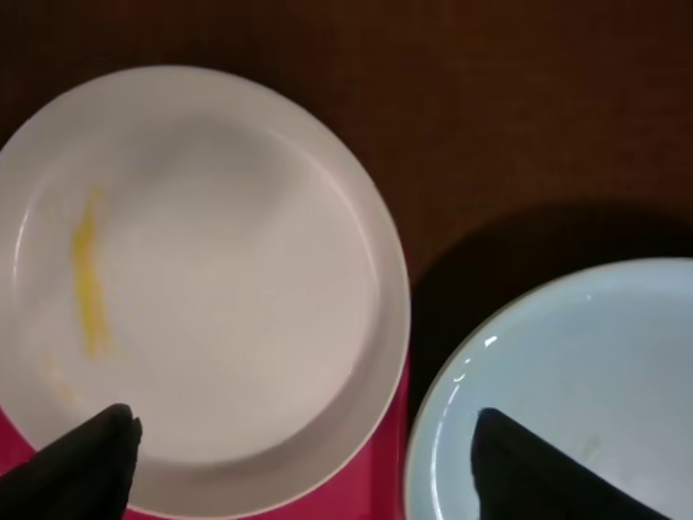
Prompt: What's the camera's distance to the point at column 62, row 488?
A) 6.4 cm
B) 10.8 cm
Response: A)

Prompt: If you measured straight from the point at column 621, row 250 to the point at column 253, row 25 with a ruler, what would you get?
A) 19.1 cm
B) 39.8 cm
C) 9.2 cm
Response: A)

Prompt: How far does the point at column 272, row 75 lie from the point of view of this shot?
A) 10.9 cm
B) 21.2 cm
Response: B)

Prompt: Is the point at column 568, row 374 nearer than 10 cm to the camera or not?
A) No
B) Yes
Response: A)

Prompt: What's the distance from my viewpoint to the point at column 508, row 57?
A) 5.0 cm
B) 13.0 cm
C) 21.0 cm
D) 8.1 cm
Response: C)

